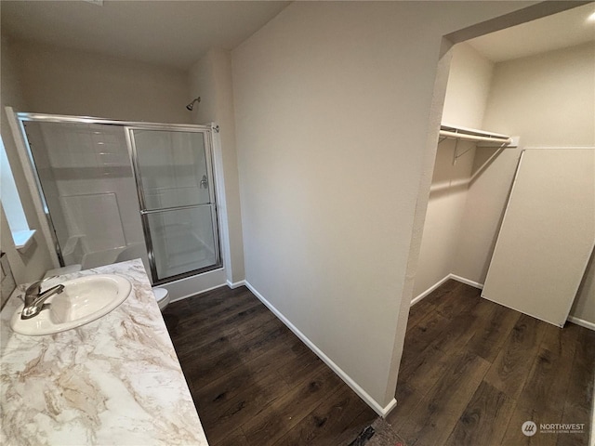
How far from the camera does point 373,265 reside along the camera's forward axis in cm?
126

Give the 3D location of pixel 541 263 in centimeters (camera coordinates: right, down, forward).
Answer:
(229, 38, 212)

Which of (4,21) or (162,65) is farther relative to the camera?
(162,65)

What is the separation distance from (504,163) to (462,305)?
1.53m

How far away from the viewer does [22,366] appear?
2.45ft

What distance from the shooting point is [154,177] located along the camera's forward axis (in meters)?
2.51

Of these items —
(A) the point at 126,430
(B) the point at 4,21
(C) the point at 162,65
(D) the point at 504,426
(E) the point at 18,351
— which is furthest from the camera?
(C) the point at 162,65

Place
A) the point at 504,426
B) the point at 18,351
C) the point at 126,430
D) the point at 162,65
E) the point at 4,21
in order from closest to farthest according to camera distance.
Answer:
the point at 126,430 → the point at 18,351 → the point at 504,426 → the point at 4,21 → the point at 162,65

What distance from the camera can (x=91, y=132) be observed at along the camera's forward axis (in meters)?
2.32

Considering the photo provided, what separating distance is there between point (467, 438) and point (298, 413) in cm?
95

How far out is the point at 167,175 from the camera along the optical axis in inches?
104

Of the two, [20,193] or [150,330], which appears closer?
[150,330]

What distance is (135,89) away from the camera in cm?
241

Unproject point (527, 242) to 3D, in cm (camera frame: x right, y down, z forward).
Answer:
(222, 18, 218)

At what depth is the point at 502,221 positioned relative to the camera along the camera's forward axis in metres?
2.35

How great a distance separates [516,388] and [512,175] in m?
1.92

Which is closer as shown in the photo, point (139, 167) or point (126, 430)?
point (126, 430)

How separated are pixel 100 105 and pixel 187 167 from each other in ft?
3.13

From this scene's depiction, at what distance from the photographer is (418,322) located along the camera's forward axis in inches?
83.8

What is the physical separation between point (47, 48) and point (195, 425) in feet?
10.2

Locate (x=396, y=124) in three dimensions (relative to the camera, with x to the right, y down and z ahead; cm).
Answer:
(45, -45, 103)

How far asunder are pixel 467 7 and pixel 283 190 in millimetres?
1363

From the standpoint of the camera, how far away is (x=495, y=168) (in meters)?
2.40
